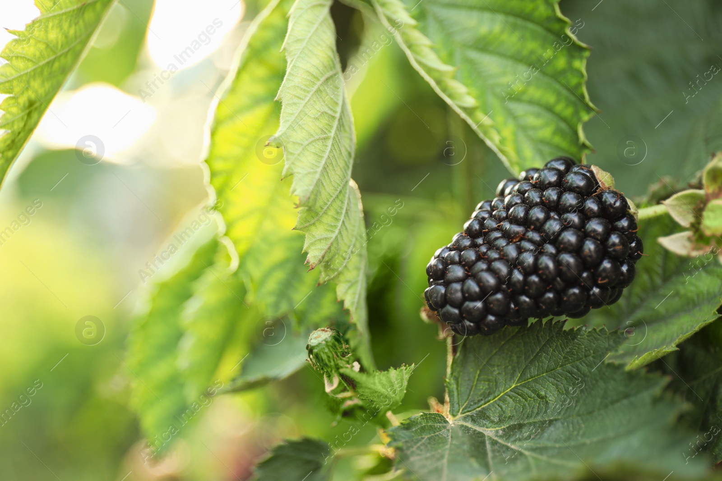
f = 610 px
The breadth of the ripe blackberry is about 19 mm.
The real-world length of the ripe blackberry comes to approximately 28 mm.
